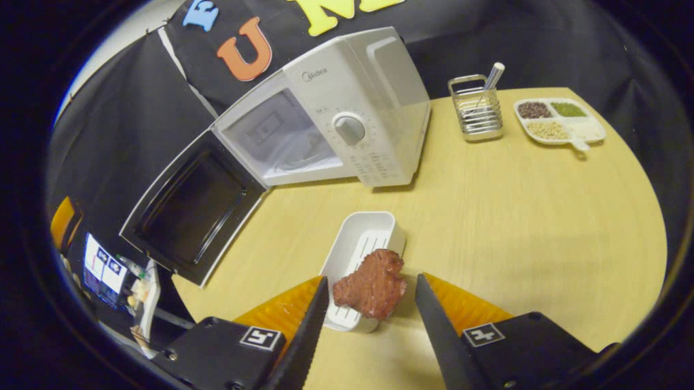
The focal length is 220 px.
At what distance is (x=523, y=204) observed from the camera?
0.197 m

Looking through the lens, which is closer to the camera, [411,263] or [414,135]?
[411,263]

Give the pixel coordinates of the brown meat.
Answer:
(370, 291)

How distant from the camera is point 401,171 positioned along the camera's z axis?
28.5cm

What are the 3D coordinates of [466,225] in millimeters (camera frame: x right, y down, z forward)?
(140, 42, 227)

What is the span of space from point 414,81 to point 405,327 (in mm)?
440

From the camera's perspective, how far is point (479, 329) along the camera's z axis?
0.200 feet

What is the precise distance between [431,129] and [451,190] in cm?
20.5

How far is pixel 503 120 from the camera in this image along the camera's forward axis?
0.317 meters

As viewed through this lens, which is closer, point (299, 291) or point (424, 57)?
point (299, 291)

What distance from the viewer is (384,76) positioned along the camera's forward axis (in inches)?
9.21

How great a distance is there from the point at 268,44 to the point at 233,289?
2.977 ft

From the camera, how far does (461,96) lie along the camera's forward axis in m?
0.316

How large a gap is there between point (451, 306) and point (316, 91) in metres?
0.257

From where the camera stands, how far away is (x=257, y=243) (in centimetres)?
41.4

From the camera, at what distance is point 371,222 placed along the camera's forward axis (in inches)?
10.52

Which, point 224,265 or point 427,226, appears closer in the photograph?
point 427,226

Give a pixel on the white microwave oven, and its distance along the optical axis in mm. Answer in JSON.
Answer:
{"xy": [333, 121], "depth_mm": 249}

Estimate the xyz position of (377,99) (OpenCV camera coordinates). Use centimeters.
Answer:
(3.4, -12.4, 22.4)
